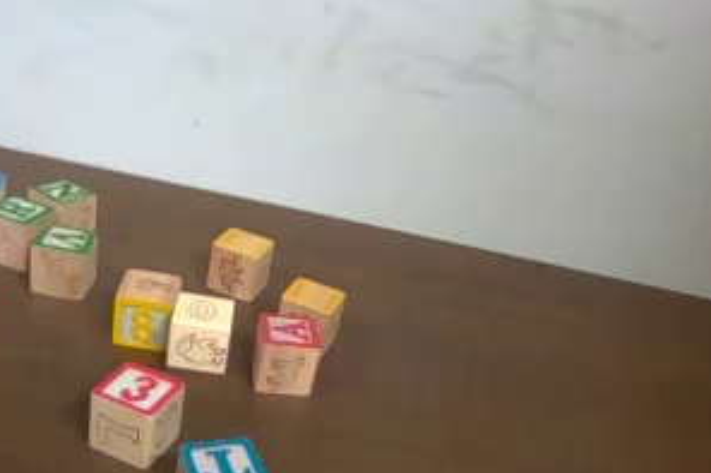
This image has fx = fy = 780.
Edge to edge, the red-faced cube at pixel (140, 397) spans 3.9 cm.
